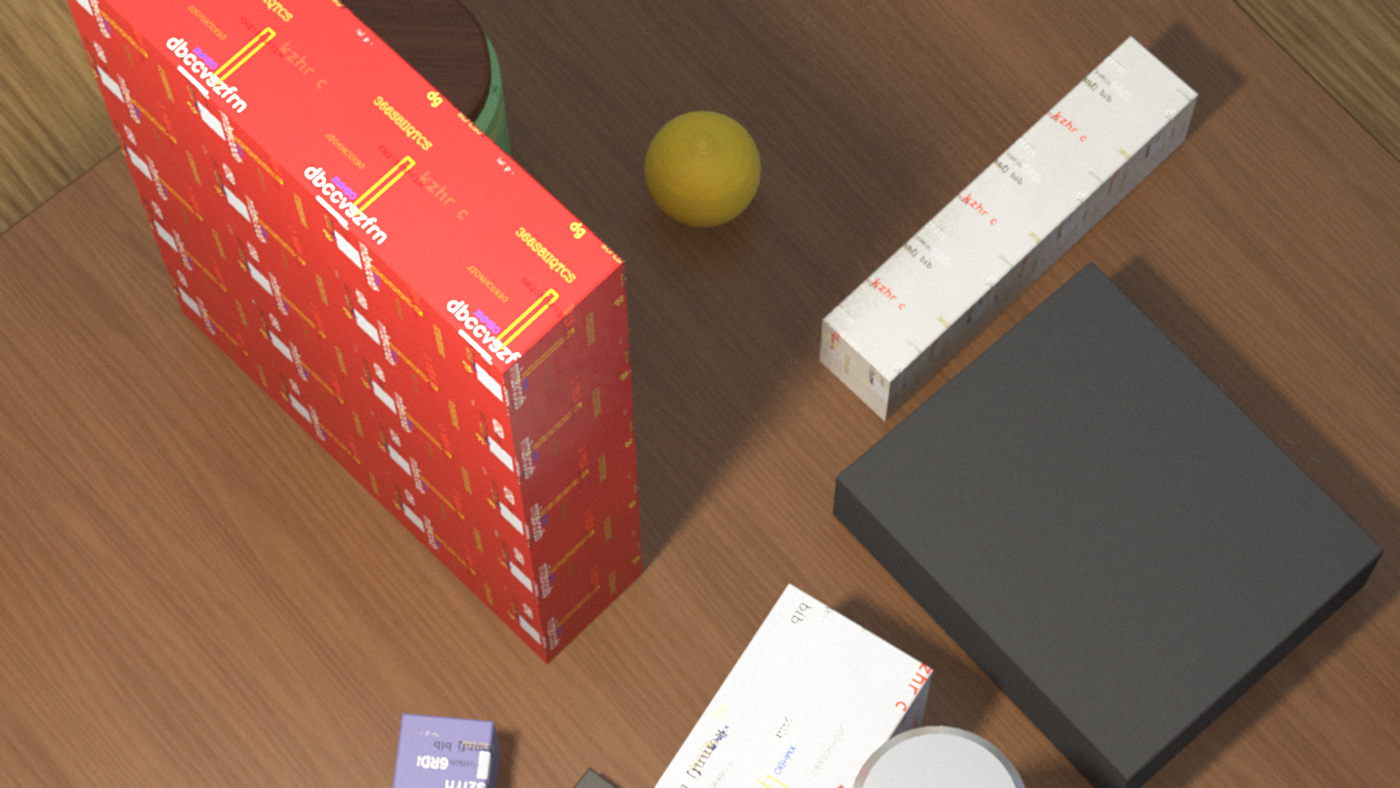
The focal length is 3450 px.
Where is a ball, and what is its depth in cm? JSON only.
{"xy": [702, 169], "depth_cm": 142.2}
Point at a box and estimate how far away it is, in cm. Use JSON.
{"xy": [389, 288], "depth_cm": 113.1}
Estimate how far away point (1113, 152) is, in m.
1.424
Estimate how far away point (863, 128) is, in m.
1.480
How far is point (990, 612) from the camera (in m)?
1.352
